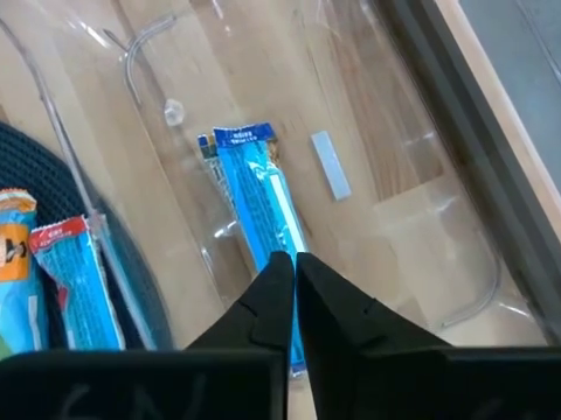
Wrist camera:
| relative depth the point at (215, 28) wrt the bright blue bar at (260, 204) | 29 millimetres |
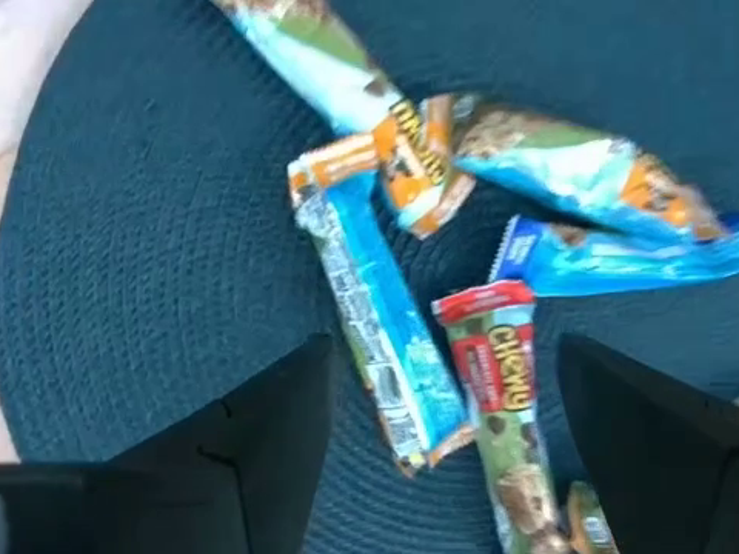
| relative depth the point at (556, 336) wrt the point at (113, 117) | 28 millimetres |
